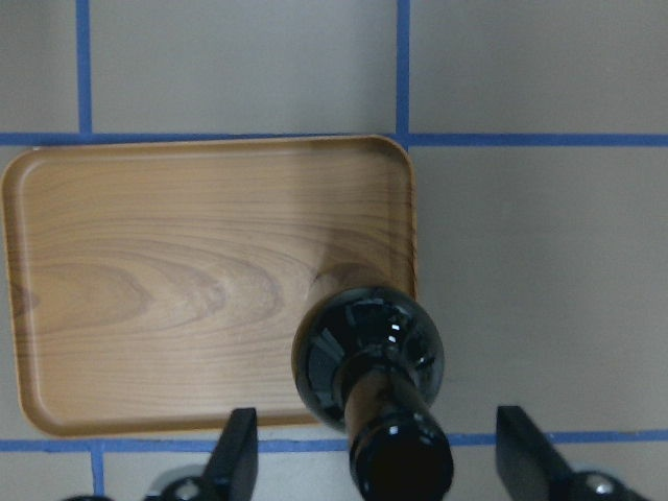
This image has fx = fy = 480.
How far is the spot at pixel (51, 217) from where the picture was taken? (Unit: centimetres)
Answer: about 36.9cm
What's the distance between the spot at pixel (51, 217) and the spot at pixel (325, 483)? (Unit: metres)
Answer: about 0.301m
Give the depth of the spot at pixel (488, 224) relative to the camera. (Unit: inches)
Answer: about 15.1in
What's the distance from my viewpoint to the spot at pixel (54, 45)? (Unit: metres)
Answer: about 0.363m
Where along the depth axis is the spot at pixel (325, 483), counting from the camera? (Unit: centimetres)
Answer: about 39.3cm
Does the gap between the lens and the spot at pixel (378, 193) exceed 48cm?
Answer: nope
